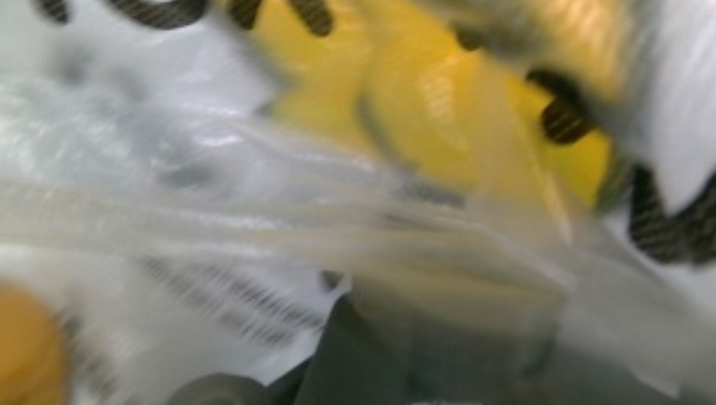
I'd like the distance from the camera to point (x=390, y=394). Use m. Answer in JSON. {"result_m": 0.054}
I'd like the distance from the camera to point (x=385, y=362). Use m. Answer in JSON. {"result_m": 0.060}
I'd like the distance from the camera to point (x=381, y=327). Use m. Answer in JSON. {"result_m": 0.067}
